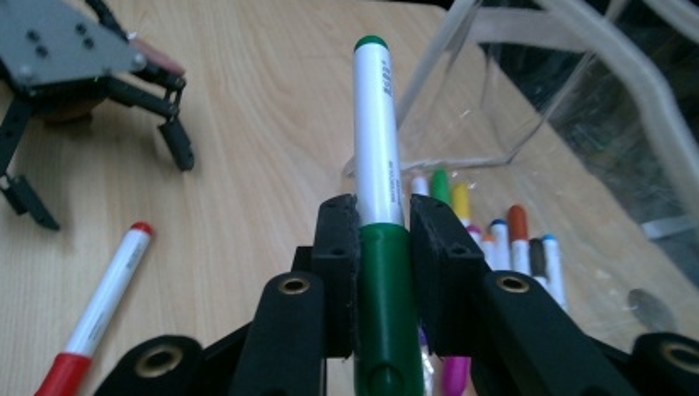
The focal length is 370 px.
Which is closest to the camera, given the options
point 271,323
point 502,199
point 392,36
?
point 271,323

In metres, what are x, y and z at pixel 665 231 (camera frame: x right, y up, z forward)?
(0.369, -0.040, 0.425)

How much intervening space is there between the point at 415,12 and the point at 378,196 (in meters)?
0.576

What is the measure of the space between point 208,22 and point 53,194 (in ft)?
0.887

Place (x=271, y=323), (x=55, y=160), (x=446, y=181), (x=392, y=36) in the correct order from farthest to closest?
(x=392, y=36)
(x=446, y=181)
(x=55, y=160)
(x=271, y=323)

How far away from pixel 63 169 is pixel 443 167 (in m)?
0.330

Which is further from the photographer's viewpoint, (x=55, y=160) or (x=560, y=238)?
(x=560, y=238)

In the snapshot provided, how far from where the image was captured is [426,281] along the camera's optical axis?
8.6 centimetres

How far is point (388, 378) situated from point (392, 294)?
18 mm

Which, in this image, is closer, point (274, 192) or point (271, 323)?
point (271, 323)

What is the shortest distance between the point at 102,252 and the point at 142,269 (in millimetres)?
29

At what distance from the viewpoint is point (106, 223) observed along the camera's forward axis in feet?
0.854

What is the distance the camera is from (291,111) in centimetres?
38.0

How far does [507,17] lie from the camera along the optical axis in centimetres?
29.5

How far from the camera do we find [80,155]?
0.287m

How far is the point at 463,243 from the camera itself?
0.262 feet

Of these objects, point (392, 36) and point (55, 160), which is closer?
point (55, 160)

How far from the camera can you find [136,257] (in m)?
0.240

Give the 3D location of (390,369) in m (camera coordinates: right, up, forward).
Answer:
(0.009, -0.037, 0.079)

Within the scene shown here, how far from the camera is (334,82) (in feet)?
1.408

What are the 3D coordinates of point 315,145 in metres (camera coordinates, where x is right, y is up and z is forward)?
(-0.033, 0.051, 0.361)

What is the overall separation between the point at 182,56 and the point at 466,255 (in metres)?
0.403

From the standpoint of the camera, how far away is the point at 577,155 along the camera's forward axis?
0.472m
